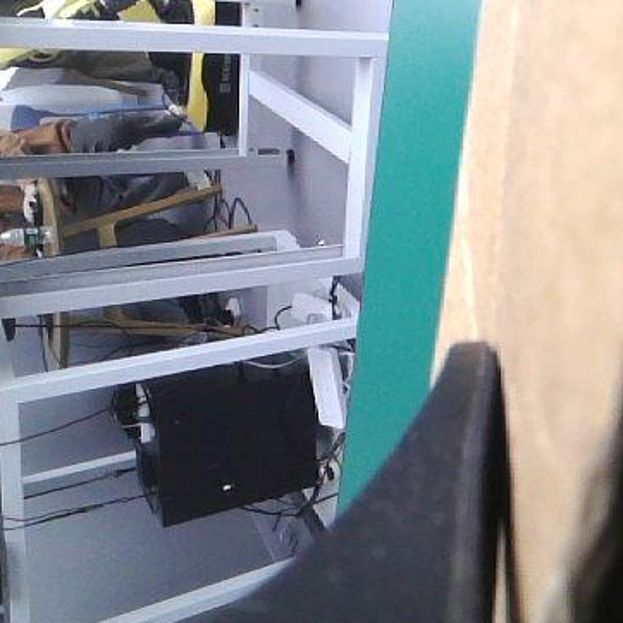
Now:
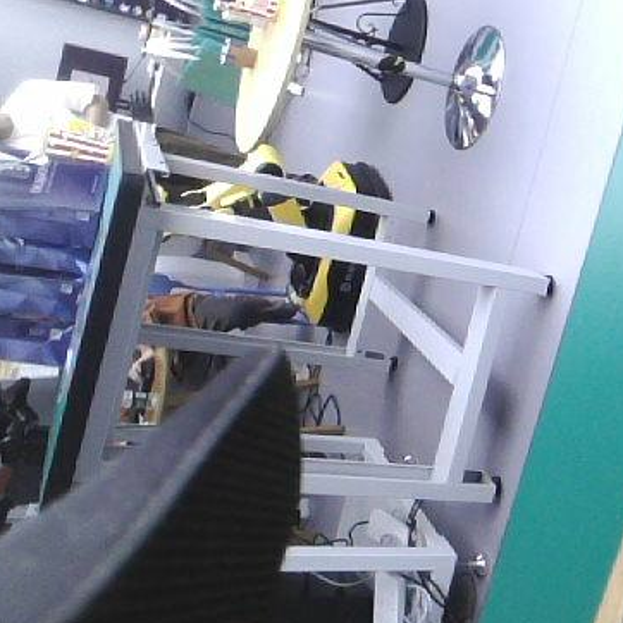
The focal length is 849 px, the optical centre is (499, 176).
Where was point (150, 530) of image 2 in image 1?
on the gripper
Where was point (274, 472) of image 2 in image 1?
on the gripper
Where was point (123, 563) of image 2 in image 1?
on the gripper
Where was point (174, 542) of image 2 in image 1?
on the gripper
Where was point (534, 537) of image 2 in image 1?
[391, 271]
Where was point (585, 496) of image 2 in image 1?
[433, 218]
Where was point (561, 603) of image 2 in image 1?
[425, 327]
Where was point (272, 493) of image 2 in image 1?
on the gripper
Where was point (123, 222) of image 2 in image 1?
out of view
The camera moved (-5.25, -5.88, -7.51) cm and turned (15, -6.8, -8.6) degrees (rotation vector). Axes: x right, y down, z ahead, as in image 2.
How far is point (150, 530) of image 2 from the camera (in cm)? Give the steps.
In image 1: it moves with the camera, so can't triangulate
Depth ≈ 7.5 cm
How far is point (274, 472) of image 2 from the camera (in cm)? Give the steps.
In image 1: it moves with the camera, so can't triangulate
Depth ≈ 10.9 cm
